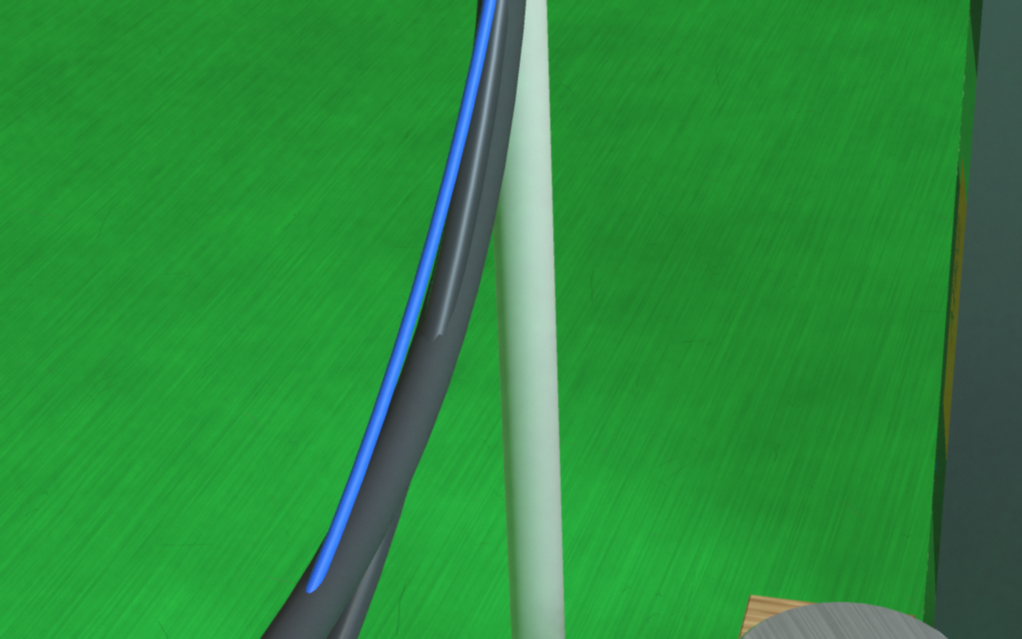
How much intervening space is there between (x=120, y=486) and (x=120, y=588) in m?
0.072

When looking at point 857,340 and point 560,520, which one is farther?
point 857,340

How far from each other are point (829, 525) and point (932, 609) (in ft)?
0.451

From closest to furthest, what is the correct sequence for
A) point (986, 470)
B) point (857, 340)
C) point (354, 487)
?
point (354, 487), point (986, 470), point (857, 340)

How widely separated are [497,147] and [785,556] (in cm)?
30.9

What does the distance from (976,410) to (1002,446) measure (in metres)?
0.015

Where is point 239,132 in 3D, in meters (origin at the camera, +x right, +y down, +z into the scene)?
(-0.152, -0.104, 1.188)

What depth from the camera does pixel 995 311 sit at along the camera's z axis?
638 mm

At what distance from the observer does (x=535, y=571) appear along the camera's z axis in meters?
0.670

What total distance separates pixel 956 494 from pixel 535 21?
0.213 metres

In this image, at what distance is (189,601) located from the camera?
81.4 cm

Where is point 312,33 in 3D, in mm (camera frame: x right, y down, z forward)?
(-123, -176, 1313)

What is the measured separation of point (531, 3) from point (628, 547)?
31.4 cm

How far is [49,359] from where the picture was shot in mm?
978

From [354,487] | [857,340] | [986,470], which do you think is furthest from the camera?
[857,340]

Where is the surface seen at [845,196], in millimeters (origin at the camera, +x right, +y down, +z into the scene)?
(173, -64, 1093)

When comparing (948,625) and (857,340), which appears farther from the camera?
(857,340)

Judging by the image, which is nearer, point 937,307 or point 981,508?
point 981,508

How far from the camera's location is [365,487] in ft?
1.748

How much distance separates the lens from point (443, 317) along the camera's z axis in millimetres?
560

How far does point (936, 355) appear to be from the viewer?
37.51 inches

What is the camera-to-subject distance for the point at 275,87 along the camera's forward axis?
4.075 feet

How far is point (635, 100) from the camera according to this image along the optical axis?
1.208 metres
